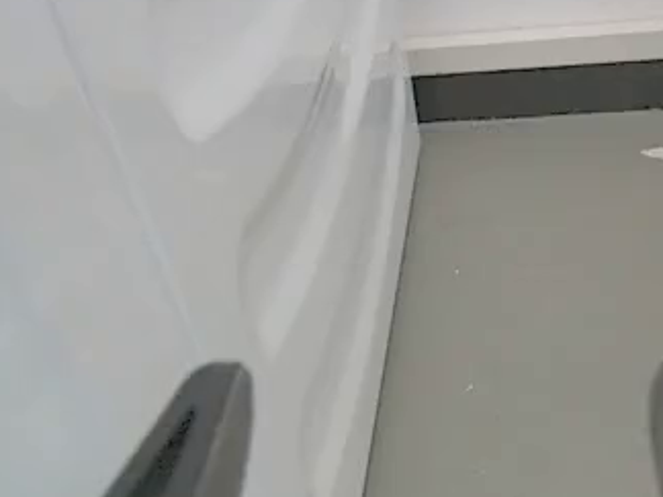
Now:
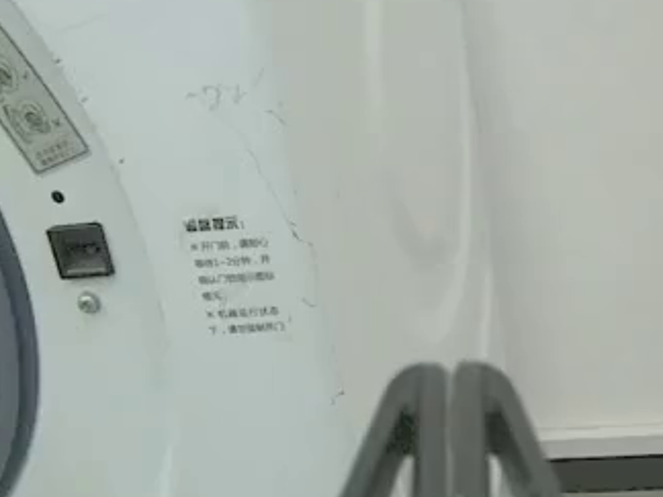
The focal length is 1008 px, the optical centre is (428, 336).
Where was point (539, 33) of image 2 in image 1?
out of view
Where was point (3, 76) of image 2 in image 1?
out of view
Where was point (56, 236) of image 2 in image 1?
out of view
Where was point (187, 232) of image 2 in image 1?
out of view
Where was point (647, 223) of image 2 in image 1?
out of view
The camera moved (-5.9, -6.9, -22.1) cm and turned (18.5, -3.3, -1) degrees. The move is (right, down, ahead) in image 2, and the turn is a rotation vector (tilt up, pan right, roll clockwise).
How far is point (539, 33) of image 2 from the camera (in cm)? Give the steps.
In image 1: out of view, so can't triangulate
Estimated depth ≈ 82.1 cm
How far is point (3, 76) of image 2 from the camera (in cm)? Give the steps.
In image 1: out of view, so can't triangulate
Estimated depth ≈ 36.8 cm
